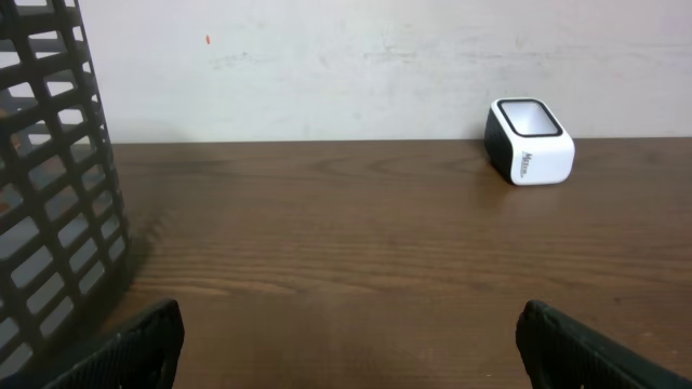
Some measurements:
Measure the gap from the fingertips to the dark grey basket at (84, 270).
28.5cm.

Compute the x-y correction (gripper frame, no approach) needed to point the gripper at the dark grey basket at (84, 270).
21.4cm to the left; 10.7cm down.

